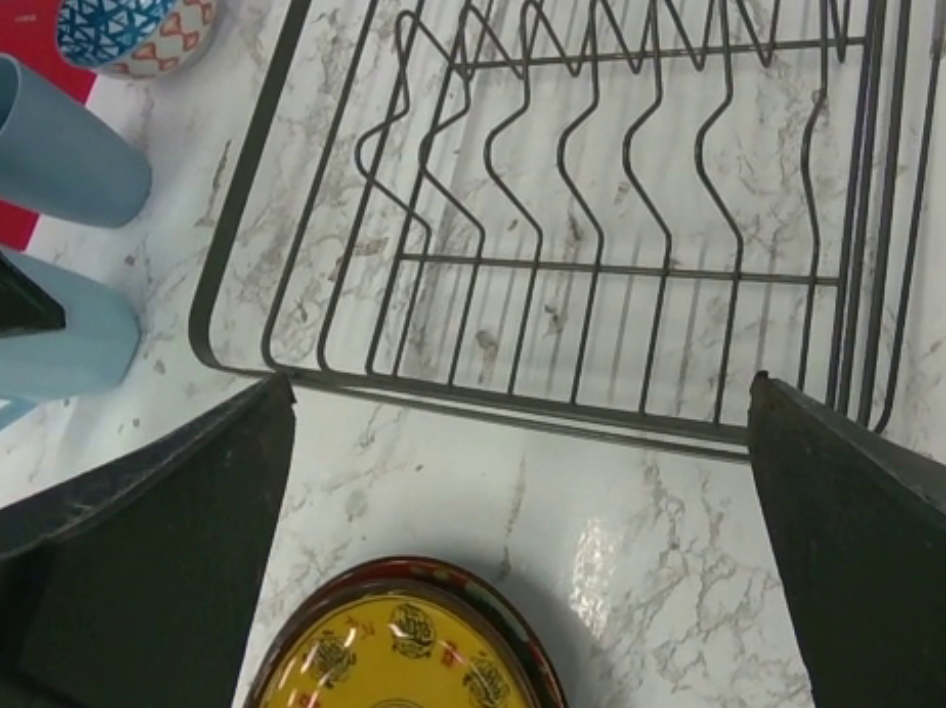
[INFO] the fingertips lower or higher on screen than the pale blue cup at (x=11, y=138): lower
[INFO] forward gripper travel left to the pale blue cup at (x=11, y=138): 26.0 cm
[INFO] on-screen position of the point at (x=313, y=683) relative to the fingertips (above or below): below
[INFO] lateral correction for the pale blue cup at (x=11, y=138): left
